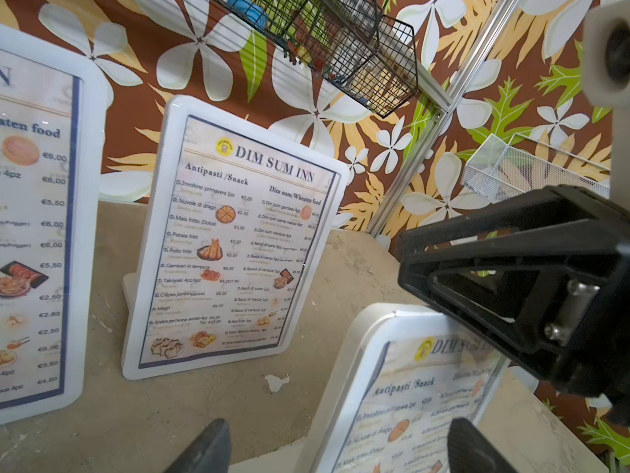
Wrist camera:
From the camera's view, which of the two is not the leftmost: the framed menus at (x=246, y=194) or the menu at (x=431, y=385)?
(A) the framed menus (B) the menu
(B)
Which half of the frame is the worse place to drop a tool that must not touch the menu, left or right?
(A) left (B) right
(B)
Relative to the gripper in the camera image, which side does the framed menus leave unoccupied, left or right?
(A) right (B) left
(A)
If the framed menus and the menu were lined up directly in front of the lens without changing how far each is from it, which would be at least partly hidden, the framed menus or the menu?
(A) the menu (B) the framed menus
(B)
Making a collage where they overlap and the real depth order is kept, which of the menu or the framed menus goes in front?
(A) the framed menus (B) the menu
(B)
